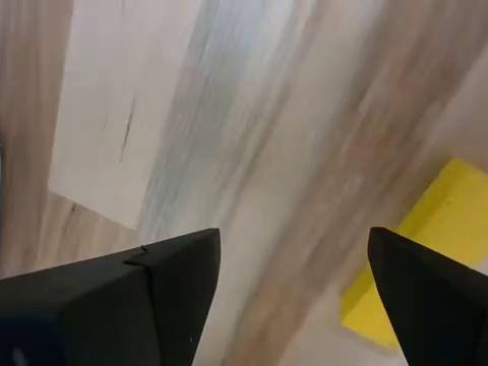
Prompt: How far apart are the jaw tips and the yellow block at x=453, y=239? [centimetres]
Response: About 5.8 centimeters

